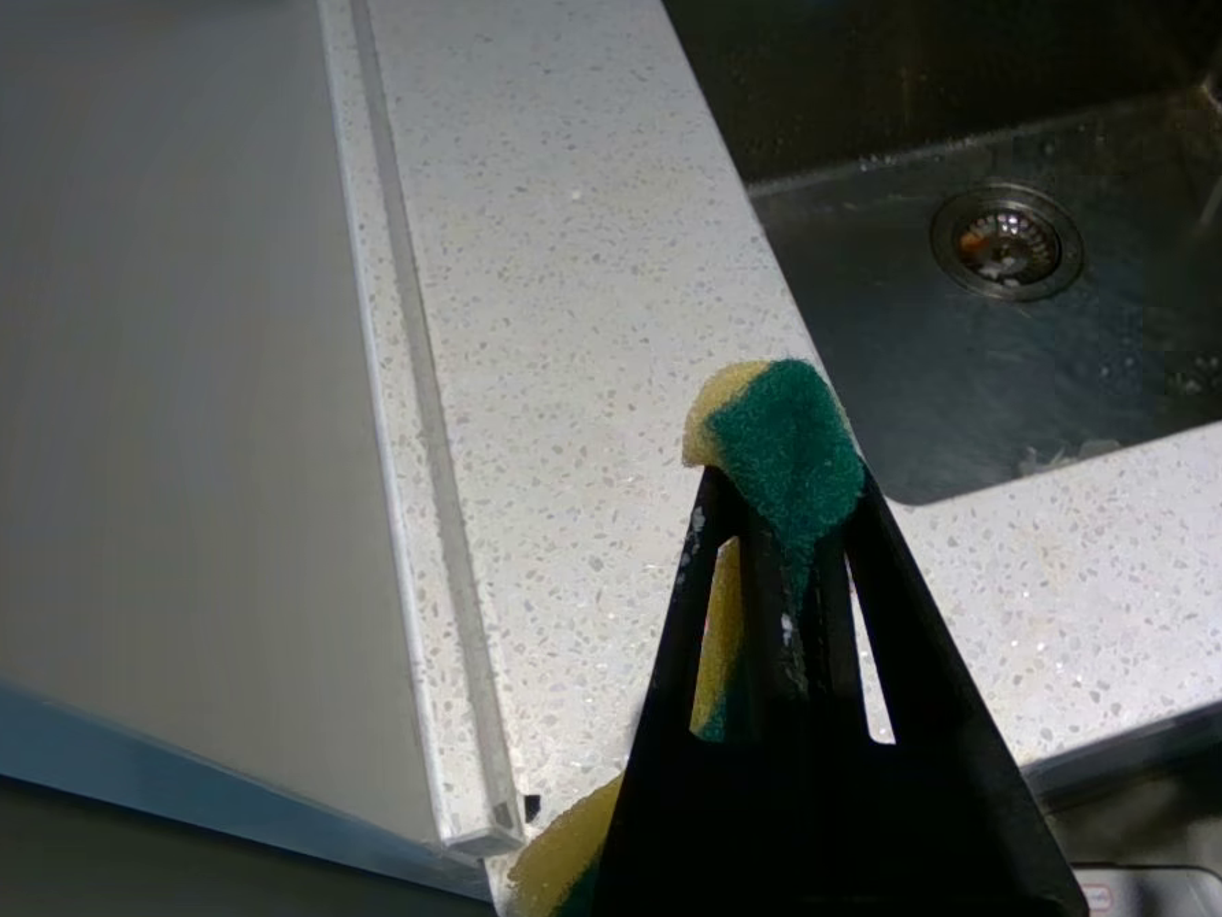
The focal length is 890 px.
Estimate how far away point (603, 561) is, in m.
0.341
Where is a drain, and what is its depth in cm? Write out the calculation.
Pixel: (1006, 241)
Edge pixels: (932, 242), (1081, 242)
Size in pixels = 1081 - 932 = 149 px
Actual size: about 12.0 cm
Distance = focal length * actual size / size in pixels = 890 * 12.0 / 149 = 71.7 cm
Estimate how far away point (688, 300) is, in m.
0.396
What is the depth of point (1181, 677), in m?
0.316
